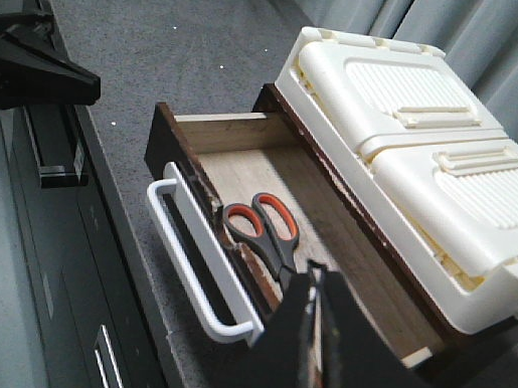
Prompt: Hey, how wide's the long white handle at pixel x=249, y=328 (centimetres)? Tell me briefly.
Response: It measures about 3.8 centimetres.

Prompt: The long white handle at pixel x=249, y=328 vs the drawer at pixel x=229, y=157, which is nearer the lens? Tell me briefly.
Response: That would be the long white handle.

